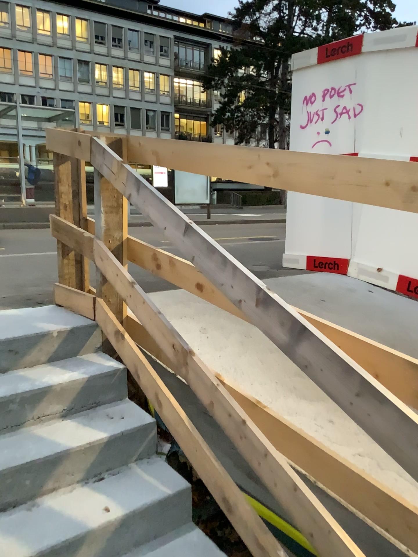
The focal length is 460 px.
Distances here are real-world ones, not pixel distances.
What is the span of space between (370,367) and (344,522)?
0.59m

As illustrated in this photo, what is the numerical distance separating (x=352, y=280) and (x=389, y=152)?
3.76 ft

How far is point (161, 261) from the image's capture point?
7.04 ft

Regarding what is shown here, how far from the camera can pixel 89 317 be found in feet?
8.31

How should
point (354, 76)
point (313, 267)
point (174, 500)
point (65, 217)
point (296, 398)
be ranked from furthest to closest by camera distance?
point (313, 267) > point (354, 76) > point (65, 217) > point (296, 398) > point (174, 500)

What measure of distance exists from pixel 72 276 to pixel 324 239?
8.64 feet

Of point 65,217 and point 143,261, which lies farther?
point 65,217

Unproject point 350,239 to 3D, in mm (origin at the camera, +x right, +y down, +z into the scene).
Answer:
(1323, -307, 4297)

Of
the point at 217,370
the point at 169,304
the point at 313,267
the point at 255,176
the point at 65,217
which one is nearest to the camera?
the point at 255,176

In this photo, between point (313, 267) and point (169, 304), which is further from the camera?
point (313, 267)

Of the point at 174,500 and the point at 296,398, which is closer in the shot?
the point at 174,500

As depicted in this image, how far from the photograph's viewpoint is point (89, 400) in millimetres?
2166

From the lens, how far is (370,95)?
3.93 m

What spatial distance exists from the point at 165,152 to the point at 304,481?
1.42 m

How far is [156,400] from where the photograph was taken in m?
1.99

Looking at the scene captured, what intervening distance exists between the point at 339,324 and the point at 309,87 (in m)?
2.54

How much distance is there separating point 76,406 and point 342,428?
1178 millimetres

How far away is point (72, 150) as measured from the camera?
8.28 ft

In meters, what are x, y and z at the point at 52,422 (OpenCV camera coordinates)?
(-0.68, 0.66, 2.02)

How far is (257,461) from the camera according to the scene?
154 centimetres

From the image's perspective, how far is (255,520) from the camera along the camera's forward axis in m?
1.59

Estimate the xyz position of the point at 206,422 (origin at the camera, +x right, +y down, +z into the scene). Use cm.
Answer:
(-1, 70, 217)

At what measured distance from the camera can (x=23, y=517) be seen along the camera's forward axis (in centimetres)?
168
